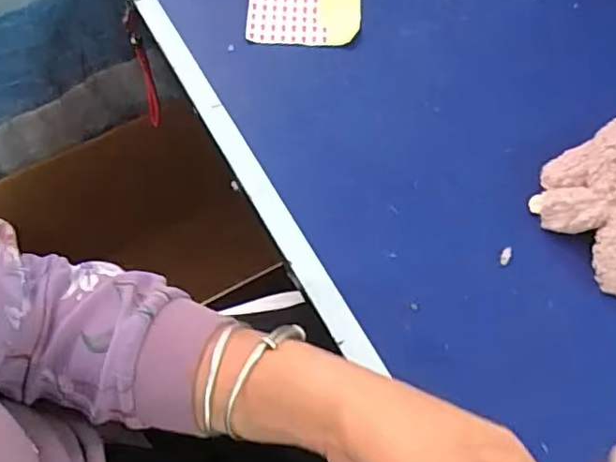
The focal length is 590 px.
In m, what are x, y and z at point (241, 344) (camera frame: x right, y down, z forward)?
(-0.037, 0.062, 0.324)

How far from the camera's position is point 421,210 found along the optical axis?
0.428 metres

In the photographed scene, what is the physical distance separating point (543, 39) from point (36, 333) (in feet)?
1.528

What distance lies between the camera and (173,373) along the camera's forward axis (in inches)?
13.60

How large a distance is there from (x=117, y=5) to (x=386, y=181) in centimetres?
37.7

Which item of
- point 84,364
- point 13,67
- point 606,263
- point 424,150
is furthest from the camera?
point 13,67

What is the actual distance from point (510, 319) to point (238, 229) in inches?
19.17

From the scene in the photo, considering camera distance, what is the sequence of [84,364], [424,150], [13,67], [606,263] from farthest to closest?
1. [13,67]
2. [424,150]
3. [606,263]
4. [84,364]

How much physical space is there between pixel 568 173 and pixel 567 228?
0.134 ft

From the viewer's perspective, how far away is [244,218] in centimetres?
81.6

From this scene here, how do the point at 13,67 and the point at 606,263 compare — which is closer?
the point at 606,263

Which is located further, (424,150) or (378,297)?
(424,150)

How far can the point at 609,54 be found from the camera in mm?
516

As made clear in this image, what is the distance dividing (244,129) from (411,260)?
161mm

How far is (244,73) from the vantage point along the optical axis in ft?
1.577

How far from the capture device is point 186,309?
356 millimetres

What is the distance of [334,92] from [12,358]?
29.7 centimetres

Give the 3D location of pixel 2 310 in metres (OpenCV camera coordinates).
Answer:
(-0.165, 0.043, 0.315)

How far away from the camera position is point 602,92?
1.631 ft

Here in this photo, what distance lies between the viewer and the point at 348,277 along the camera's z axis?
404 millimetres

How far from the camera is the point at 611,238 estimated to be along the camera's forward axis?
393 millimetres

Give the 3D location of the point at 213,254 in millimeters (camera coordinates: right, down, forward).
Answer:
(-133, 32, 821)
